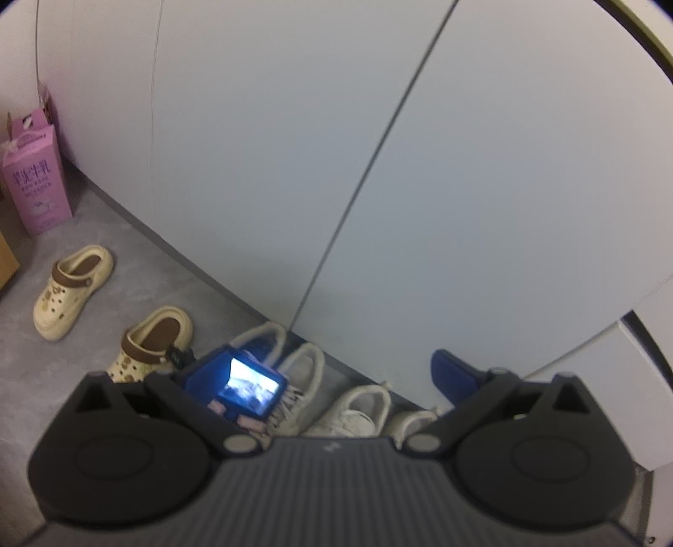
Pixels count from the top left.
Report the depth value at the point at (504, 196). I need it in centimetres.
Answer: Around 26.6 centimetres.
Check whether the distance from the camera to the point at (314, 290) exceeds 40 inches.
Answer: no
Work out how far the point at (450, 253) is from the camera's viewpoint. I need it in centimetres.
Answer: 33.8 centimetres or so.
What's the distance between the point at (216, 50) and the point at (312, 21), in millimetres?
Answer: Best guess: 131 millimetres.
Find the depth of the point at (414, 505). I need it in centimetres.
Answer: It's about 4.1 centimetres away.
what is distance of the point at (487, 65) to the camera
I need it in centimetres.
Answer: Depth: 19.4 centimetres.
